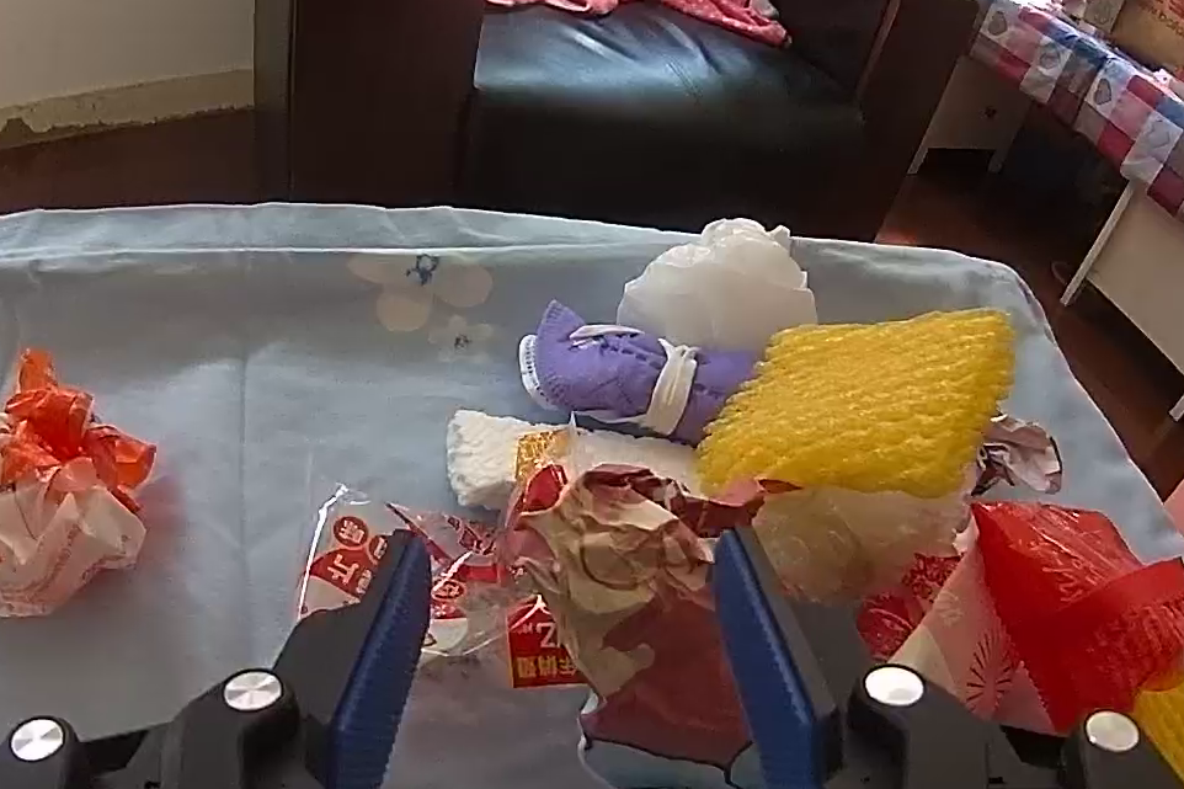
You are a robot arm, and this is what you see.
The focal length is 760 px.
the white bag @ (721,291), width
Approximately 2.0 inches
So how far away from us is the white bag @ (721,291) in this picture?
Approximately 9.2 inches
